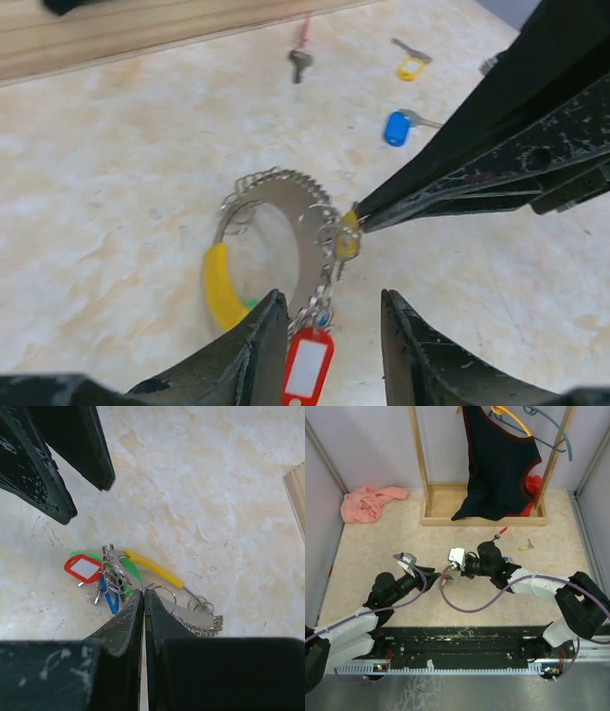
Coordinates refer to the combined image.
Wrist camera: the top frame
Operator: How much does the wrist need to advance for the fingertips to be even with the red key at (300, 57) in centimetres? Round it.
Robot: 35 centimeters.
Operator: How much does the wrist need to advance for the fingertips to be even with the blue key at (395, 126) in centimetres? Round it.
Robot: 28 centimeters.
Operator: How much does the wrist need to advance for the fingertips to be even with the yellow key at (406, 64) in centimetres? Round it.
Robot: 40 centimeters.
